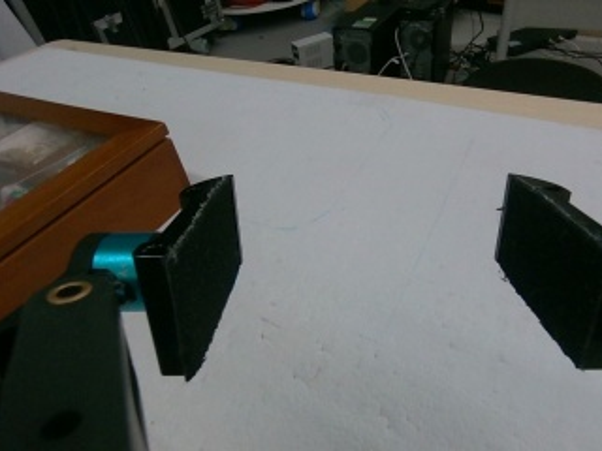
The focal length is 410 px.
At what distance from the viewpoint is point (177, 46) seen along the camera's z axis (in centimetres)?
225.6

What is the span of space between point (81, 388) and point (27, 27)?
2101 mm

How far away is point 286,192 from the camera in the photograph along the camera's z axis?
0.309 metres

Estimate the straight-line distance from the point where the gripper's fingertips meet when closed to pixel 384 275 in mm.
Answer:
132

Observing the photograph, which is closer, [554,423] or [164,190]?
[554,423]

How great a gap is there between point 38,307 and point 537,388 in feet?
0.637

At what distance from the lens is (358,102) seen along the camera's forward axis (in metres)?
0.395

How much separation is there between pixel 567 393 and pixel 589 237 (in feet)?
0.464

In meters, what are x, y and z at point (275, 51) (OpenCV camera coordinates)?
(-0.144, -1.013, 2.392)

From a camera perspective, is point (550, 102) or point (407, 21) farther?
point (407, 21)

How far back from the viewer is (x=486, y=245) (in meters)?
0.242

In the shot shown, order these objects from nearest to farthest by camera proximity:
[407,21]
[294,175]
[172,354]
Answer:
1. [172,354]
2. [294,175]
3. [407,21]

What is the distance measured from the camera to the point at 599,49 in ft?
6.085

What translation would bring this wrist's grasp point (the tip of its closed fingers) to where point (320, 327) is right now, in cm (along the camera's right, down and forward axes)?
(-0.8, 4.9, 10.8)

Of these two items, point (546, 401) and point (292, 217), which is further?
point (292, 217)

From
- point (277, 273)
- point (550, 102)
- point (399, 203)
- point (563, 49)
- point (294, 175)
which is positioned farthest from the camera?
point (563, 49)

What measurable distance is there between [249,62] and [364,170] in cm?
29.7

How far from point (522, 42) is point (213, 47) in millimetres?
1766

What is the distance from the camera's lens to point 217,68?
0.527m

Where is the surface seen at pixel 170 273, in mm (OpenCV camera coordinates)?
(-23, 9, 76)

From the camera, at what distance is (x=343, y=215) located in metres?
0.281

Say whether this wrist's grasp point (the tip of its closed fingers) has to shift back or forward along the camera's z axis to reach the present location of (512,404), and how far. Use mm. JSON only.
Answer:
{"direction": "forward", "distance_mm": 63}

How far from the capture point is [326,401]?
190 millimetres

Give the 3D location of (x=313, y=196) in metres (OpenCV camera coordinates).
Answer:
(0.010, -0.021, 0.301)

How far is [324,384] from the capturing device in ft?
0.645

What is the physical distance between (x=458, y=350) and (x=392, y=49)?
64.75 inches

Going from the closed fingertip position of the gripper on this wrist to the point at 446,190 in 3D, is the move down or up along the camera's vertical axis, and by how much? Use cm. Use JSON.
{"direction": "up", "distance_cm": 3.1}
